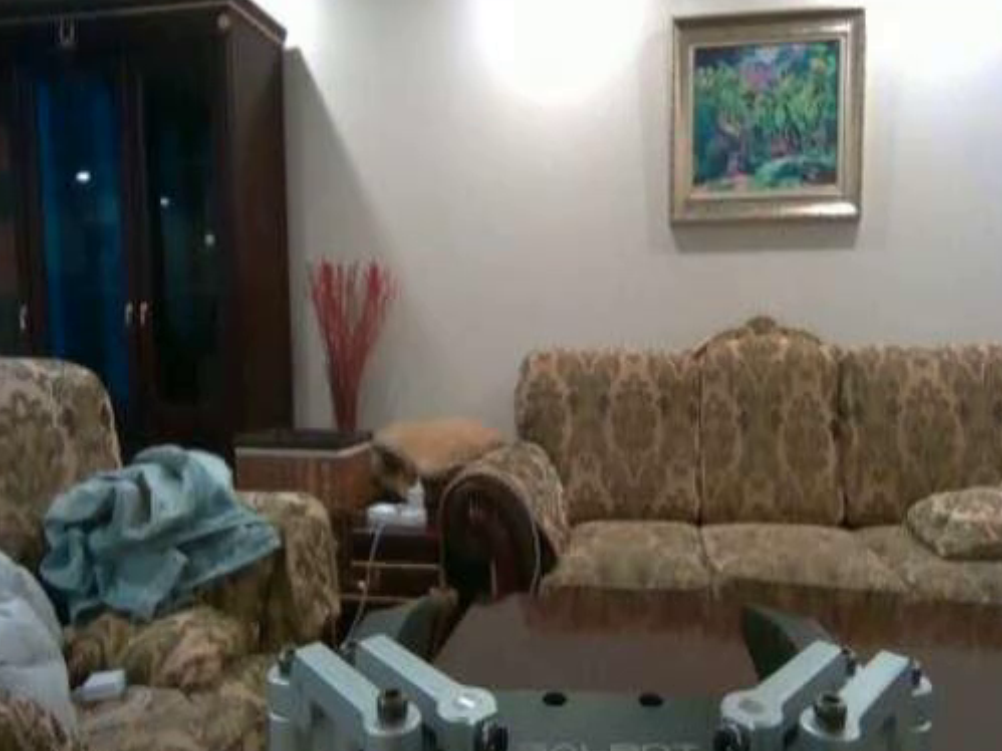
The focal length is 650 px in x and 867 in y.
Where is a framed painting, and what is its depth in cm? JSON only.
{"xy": [768, 85], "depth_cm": 286.0}
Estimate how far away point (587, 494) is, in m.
2.649
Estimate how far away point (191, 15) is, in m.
2.740
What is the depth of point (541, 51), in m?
3.011
